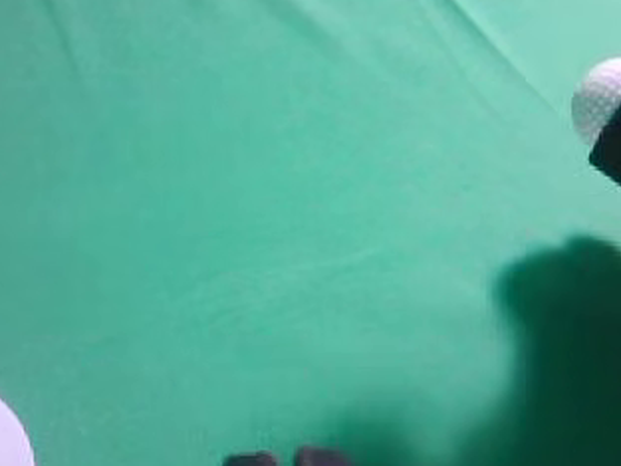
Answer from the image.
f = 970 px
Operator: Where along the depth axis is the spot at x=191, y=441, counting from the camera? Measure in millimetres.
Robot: about 373 mm
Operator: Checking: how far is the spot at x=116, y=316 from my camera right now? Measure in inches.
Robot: about 16.4 in
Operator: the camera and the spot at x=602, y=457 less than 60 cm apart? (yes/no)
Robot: yes
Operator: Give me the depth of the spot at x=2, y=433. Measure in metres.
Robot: about 0.371 m
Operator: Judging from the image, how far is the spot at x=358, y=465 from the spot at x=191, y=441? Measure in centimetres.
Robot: about 6.5 cm
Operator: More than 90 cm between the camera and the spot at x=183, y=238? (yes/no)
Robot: no
